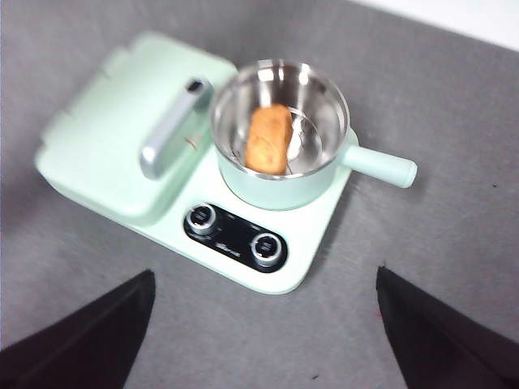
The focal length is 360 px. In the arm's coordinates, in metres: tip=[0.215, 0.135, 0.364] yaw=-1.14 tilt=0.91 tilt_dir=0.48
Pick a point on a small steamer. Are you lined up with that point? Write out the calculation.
Small steamer: at (280, 190)
Spot straight below the gripper: (284, 374)
Error right in the image: about 0.001 m
Error up in the image: about 0.170 m
Image right, in the arm's axes = (cos(yaw), sin(yaw)) = (cos(-1.14), sin(-1.14)) = (0.418, -0.909)
Image up, in the arm's axes = (-sin(yaw), cos(yaw)) = (0.909, 0.418)
Move = error right * image right + error up * image up = 0.001 * (0.418, -0.909) + 0.170 * (0.909, 0.418) = (0.155, 0.070) m
New position = tip + move = (0.215, 0.135) + (0.155, 0.070) = (0.370, 0.205) m
Length of the move = sqrt(0.155^2 + 0.070^2) = 0.170 m
Lined up (within 0.02 m)? 0.170 >= 0.02, so no
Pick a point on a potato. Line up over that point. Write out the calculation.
Potato: at (268, 139)
Spot straight below the gripper: (284, 374)
Error right in the image: about -0.009 m
Error up in the image: about 0.214 m
Image right, in the arm's axes = (cos(yaw), sin(yaw)) = (cos(-1.14), sin(-1.14)) = (0.418, -0.909)
Image up, in the arm's axes = (-sin(yaw), cos(yaw)) = (0.909, 0.418)
Move = error right * image right + error up * image up = -0.009 * (0.418, -0.909) + 0.214 * (0.909, 0.418) = (0.191, 0.098) m
New position = tip + move = (0.215, 0.135) + (0.191, 0.098) = (0.406, 0.233) m
Length of the move = sqrt(0.191^2 + 0.098^2) = 0.215 m
Lined up before the move (within 0.02 m)? 0.215 >= 0.02, so no
